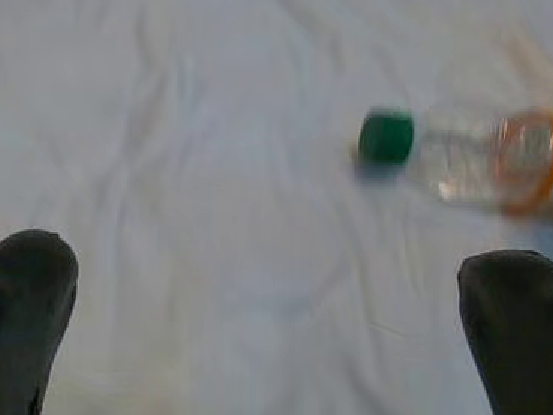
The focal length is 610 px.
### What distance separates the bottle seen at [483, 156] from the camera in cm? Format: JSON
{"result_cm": 37.0}

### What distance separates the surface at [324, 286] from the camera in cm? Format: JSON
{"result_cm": 30.4}

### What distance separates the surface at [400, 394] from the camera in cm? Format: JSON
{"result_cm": 29.3}

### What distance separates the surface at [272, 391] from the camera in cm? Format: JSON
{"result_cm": 27.6}

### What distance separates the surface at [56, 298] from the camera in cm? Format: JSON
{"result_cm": 9.1}

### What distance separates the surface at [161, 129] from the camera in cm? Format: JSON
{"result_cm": 33.3}

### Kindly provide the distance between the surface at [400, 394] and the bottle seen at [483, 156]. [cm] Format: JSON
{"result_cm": 15.3}

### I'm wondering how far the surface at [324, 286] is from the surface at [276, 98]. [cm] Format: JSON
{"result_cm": 12.1}

